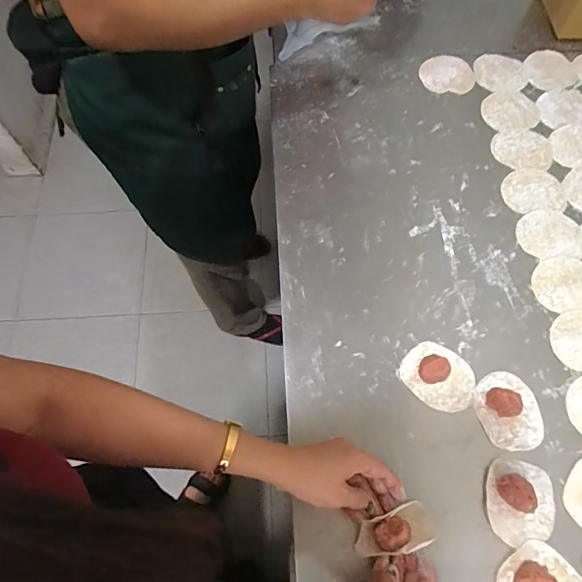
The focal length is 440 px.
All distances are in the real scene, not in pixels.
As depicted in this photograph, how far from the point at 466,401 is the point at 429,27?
2.108ft

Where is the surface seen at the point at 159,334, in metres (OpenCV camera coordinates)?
(-0.411, 0.135, 1.371)

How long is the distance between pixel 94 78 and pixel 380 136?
15.69 inches

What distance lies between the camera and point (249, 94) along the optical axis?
0.647 metres

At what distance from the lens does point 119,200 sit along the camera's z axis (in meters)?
1.506

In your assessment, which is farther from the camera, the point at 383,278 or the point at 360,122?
the point at 360,122

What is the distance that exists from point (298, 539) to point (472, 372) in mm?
268

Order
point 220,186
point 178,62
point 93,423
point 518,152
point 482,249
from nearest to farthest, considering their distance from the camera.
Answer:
point 93,423
point 178,62
point 482,249
point 518,152
point 220,186

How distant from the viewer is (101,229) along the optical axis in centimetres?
151.9

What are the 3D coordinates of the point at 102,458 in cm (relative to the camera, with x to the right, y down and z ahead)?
(-15.4, 13.7, 35.8)

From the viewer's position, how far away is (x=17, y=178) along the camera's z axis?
1.628 meters

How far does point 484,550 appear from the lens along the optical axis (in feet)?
1.473

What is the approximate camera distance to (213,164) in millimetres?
699

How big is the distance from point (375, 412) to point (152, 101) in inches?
19.18

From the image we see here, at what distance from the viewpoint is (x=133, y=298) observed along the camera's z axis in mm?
1428

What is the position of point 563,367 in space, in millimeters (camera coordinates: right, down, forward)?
(323, 91, 520)

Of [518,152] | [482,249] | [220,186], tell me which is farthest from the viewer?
[220,186]

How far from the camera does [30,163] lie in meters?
1.572

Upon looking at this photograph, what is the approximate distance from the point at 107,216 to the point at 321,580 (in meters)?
1.379

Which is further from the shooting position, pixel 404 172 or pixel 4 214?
pixel 4 214

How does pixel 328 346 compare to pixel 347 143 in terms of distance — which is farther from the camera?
pixel 347 143

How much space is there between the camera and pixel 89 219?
153.7 cm

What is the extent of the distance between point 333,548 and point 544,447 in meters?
0.257
